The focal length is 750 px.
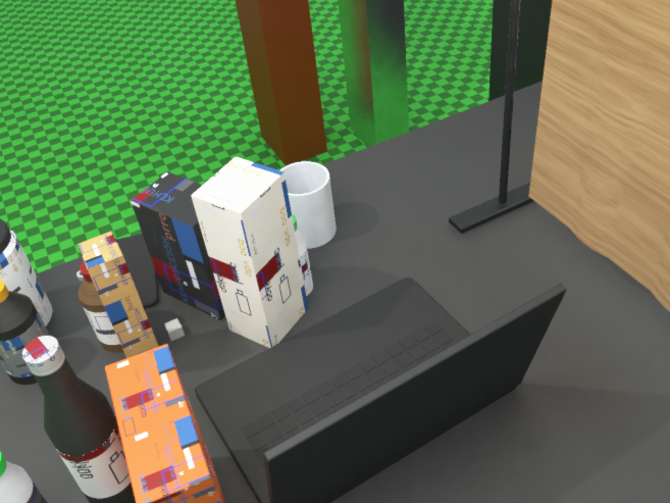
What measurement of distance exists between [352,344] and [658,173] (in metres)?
0.382

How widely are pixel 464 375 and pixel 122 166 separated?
217.5 cm

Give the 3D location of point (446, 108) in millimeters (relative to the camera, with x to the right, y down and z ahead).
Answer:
(405, -520, 2710)

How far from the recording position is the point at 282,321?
906 mm

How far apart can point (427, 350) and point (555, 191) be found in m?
0.249

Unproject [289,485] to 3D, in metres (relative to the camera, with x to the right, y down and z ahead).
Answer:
(-0.039, 0.200, 0.641)

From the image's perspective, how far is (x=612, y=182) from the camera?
2.636ft

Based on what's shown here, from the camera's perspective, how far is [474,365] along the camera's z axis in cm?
68.7

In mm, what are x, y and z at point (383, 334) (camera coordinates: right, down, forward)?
(59, 99, 893)

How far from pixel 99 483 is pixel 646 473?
535 mm

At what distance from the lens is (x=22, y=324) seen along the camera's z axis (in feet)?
2.795

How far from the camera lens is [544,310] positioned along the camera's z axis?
2.239 feet

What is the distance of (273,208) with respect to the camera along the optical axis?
811mm

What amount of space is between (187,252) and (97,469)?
280 mm

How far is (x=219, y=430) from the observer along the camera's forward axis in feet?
2.674

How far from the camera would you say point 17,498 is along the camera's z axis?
2.234ft

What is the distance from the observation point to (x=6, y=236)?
0.883 m
